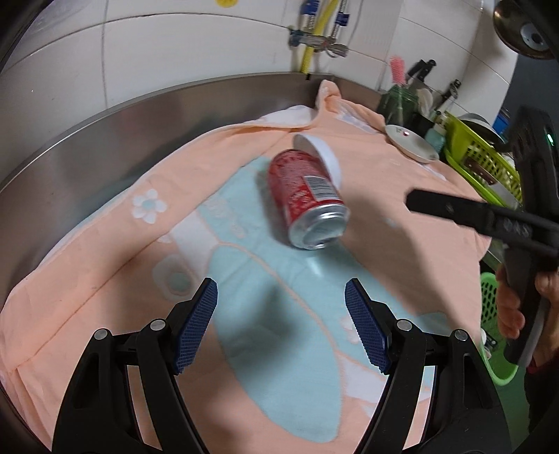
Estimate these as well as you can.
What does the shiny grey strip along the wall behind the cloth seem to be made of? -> Metal, likely steel
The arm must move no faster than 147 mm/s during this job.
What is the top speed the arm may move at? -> 147 mm/s
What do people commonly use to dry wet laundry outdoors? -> A clothesline
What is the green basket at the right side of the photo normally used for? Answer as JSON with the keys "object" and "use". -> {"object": "green basket", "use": "holding or carrying items"}
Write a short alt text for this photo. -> A red can above a peach and pale blue patterned cloth, with black gripper jaws in the foreground.
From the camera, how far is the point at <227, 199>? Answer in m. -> 0.255
